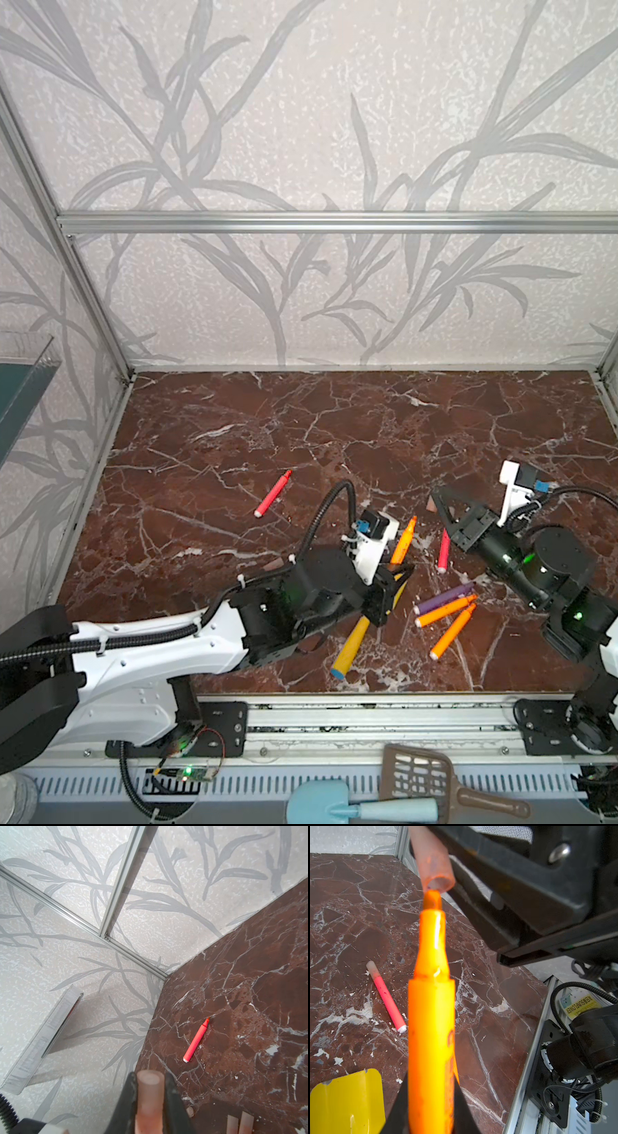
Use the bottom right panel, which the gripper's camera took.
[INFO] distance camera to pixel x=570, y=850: 80 mm
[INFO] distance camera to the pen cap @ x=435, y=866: 75 mm
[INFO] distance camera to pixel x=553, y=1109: 311 mm
